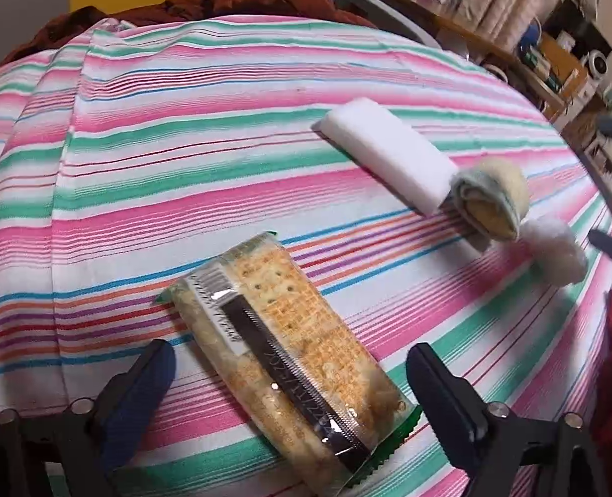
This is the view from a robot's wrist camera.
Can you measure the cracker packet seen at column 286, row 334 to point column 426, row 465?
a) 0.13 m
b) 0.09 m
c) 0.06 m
b
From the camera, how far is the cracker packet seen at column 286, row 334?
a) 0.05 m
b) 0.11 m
b
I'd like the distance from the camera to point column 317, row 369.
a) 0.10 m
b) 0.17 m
a
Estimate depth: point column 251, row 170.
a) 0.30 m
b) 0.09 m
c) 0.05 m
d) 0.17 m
d
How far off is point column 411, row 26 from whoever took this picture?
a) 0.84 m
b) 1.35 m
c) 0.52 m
c
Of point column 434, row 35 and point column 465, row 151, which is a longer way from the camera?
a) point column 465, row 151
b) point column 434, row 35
b
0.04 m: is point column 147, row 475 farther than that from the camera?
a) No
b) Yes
b
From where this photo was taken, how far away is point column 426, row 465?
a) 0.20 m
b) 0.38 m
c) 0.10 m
c
